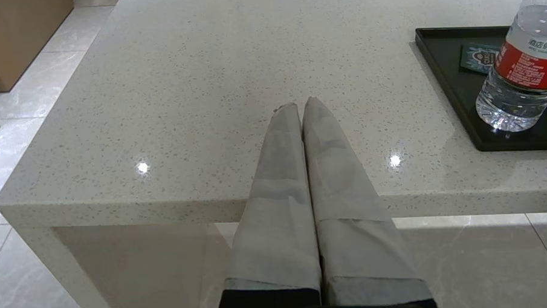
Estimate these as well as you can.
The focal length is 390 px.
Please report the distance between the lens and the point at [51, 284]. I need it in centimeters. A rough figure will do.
124 centimeters.
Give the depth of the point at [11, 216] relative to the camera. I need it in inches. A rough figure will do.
15 inches.
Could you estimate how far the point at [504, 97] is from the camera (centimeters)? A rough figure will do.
41 centimeters.
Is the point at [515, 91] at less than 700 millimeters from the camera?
Yes.
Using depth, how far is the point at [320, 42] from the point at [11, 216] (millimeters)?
455 millimeters.
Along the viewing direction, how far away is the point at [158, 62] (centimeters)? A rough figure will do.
55 centimeters.
